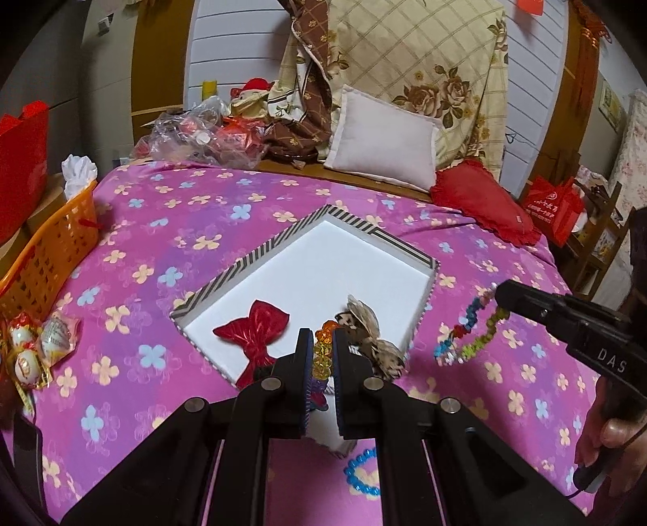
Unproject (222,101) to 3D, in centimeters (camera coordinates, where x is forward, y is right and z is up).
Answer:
(68.6, -36.4, 61.0)

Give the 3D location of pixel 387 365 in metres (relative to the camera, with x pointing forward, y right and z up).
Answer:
(0.218, 0.060, -0.089)

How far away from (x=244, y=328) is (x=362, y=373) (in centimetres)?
19.5

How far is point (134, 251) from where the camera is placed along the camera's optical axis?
0.330m

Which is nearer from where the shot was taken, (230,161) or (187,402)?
(187,402)

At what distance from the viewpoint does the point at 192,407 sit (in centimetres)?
6.2

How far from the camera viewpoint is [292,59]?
643mm

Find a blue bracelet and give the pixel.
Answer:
(361, 472)

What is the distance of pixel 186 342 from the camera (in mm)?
248

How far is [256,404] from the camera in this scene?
68 mm

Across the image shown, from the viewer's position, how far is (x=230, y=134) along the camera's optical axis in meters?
0.665

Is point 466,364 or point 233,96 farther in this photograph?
point 233,96

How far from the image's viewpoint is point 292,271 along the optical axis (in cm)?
35.4

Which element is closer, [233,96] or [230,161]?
[230,161]

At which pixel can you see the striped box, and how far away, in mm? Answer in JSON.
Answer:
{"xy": [259, 254], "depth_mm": 331}

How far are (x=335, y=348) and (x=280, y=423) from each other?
4.4cm

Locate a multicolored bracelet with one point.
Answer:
(467, 327)

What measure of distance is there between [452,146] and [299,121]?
2.012 feet

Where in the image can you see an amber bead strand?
[322, 356]

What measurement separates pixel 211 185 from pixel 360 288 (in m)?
0.421

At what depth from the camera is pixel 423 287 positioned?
380 mm
